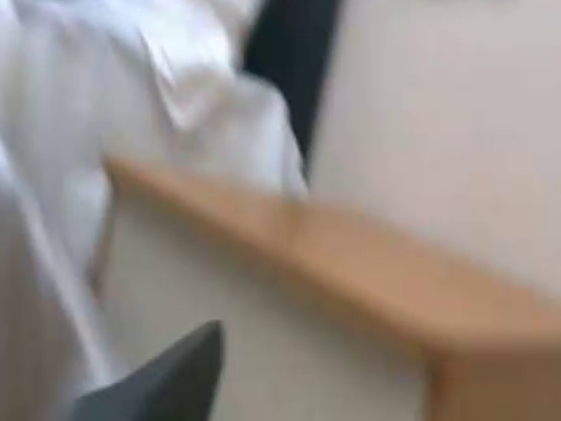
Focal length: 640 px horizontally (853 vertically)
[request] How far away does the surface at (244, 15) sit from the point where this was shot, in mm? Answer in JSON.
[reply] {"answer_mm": 830}
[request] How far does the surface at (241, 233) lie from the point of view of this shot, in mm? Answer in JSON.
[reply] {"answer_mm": 452}
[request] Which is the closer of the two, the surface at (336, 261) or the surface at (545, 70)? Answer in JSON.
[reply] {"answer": "surface at (336, 261)"}
